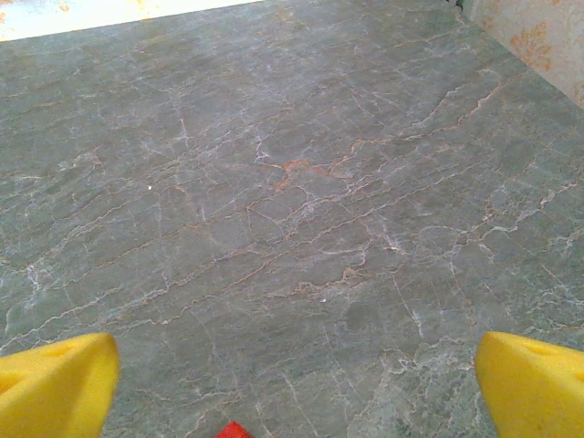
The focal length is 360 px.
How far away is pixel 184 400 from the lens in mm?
144

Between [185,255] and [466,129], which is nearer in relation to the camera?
[185,255]

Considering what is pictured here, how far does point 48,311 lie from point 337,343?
140 millimetres

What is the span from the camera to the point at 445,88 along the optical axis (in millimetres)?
267

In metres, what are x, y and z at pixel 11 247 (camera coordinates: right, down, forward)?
(-0.158, 0.018, 0.197)

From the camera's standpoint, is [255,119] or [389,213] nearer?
[389,213]

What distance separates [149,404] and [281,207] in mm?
114

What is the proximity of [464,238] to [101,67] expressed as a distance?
32.6cm

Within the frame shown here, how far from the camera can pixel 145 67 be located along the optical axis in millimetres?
310

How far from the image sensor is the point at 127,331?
0.164 metres

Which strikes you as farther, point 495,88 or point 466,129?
point 495,88

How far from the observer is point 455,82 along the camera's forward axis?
0.892ft

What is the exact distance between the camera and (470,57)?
29.2cm

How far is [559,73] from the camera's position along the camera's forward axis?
1.013 ft

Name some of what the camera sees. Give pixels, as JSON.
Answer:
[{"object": "red scrap", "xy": [233, 430]}]

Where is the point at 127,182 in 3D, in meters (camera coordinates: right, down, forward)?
(-0.106, -0.021, 0.224)

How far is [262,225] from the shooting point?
0.197 meters

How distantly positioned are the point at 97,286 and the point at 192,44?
24.9cm
